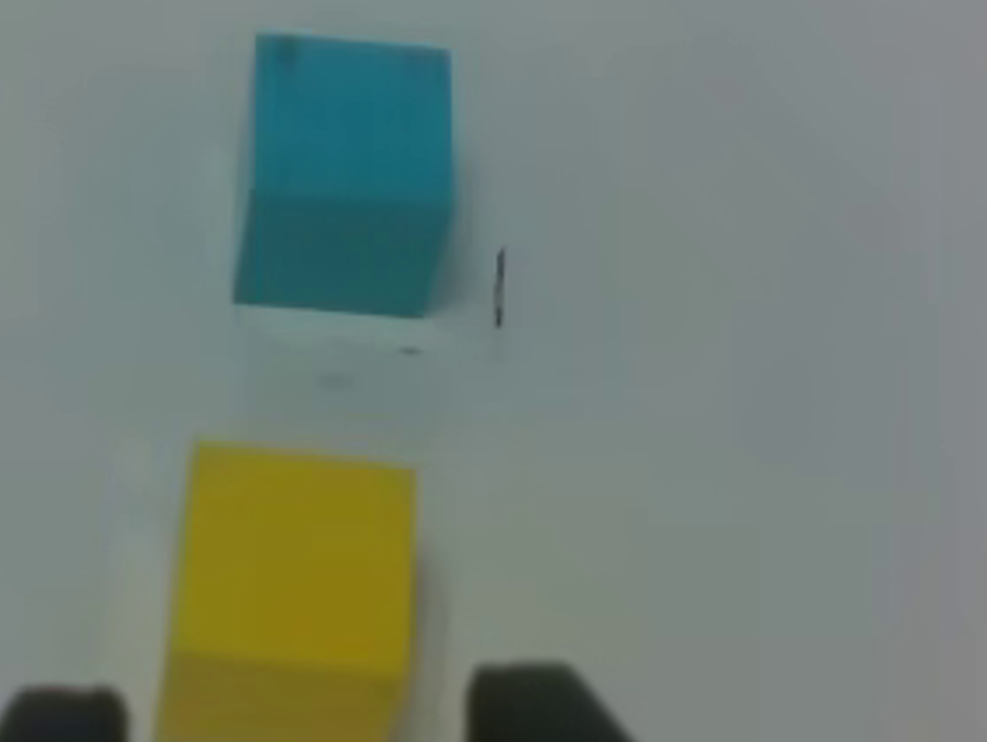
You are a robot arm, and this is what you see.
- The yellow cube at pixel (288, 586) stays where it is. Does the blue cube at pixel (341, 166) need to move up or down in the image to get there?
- down
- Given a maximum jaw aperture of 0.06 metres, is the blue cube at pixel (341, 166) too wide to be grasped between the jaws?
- no
